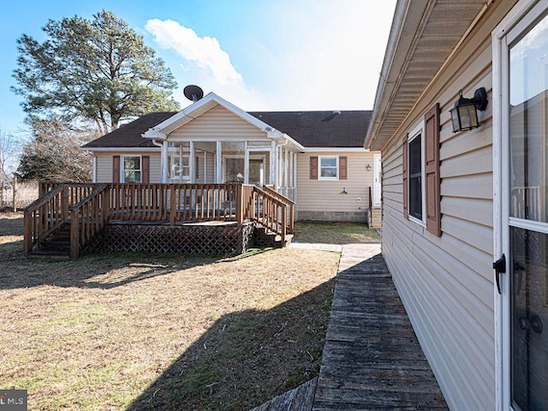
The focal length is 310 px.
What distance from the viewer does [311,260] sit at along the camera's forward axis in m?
6.82

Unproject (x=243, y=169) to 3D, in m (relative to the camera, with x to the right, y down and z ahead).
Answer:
(-1.37, -1.57, 13.74)

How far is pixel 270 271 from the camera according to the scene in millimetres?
5929

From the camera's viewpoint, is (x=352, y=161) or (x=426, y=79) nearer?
(x=426, y=79)

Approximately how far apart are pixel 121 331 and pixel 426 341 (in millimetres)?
3125

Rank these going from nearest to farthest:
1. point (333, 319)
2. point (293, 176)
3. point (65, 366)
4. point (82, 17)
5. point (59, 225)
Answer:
point (65, 366) < point (333, 319) < point (59, 225) < point (293, 176) < point (82, 17)

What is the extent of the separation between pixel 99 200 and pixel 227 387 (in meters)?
6.55

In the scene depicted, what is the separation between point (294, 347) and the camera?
121 inches

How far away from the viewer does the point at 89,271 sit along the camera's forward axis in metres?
5.89

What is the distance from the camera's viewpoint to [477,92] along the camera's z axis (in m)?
1.76

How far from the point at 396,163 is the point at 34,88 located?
25008 mm

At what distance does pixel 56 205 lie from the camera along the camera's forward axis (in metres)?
7.31

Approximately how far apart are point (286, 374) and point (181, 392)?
33.4 inches

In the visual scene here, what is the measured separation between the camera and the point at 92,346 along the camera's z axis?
308cm

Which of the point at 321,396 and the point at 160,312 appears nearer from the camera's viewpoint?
the point at 321,396

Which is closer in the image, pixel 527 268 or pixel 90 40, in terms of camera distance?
pixel 527 268

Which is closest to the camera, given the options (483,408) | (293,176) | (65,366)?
(483,408)

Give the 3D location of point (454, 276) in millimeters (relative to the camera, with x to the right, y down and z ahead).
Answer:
(1281, 508, 2233)

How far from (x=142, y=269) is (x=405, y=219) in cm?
494

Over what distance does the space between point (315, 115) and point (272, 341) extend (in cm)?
1455

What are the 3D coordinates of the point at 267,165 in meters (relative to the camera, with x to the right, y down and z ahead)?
(-0.29, -1.72, 13.25)

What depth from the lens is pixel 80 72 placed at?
21180 millimetres

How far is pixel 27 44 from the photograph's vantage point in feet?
65.9
